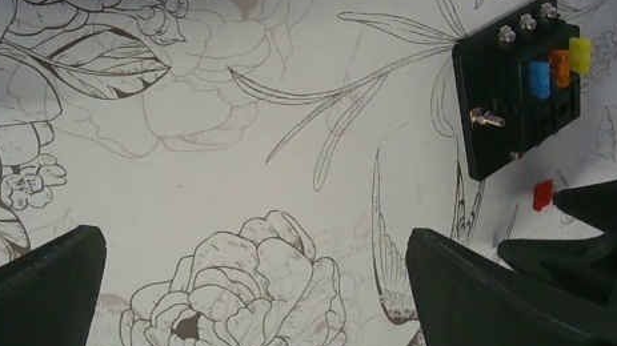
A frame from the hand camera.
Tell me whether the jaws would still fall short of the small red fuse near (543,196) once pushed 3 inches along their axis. Yes
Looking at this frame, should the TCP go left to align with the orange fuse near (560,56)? No
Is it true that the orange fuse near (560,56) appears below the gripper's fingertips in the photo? No.
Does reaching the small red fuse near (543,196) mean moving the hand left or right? Looks like right.
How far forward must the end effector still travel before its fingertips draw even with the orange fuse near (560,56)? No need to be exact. Approximately 5 inches.
